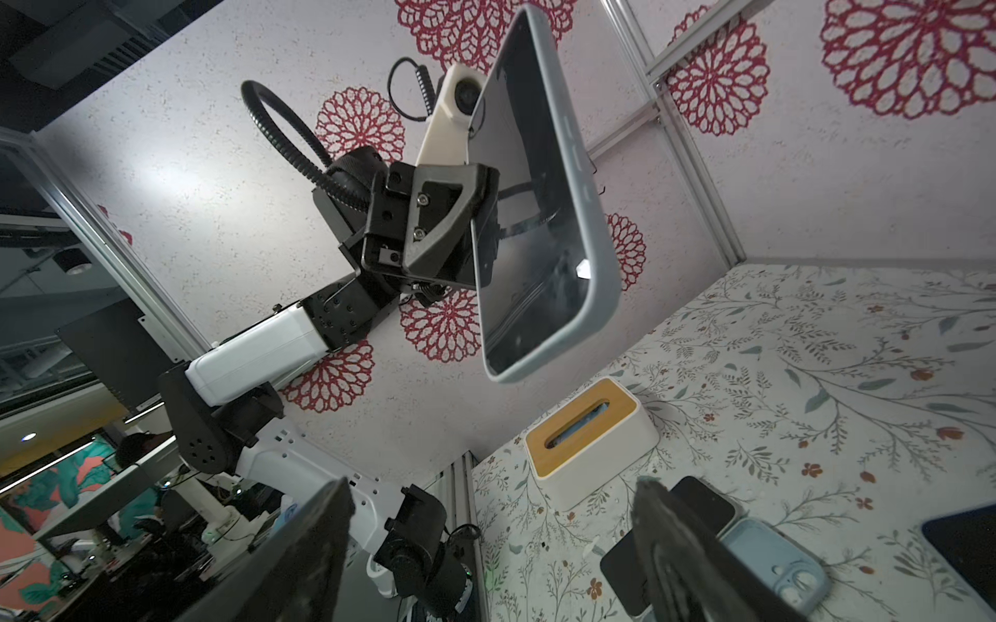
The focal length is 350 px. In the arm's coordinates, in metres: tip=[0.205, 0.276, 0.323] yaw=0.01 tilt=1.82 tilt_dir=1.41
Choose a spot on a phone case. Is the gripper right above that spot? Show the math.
Phone case: pixel (596, 312)
Where the gripper would land: below the picture
Gap right in the picture ≈ 0.049 m
Gap up in the picture ≈ 0.004 m
Picture right, in the arm's axes = (cos(yaw), sin(yaw)) = (cos(0.01), sin(0.01)) = (1.000, 0.010)
Picture up, in the arm's axes = (-sin(yaw), cos(yaw)) = (-0.010, 1.000)
Move = gap right * picture right + gap up * picture up = 0.049 * (1.000, 0.010) + 0.004 * (-0.010, 1.000) = (0.049, 0.004) m
Goal = tip + move = (0.205, 0.276) + (0.049, 0.004) = (0.254, 0.280) m
Distance to move = sqrt(0.049^2 + 0.004^2) = 0.049 m
Lined up (within 0.02 m)? 0.049 >= 0.02, so no
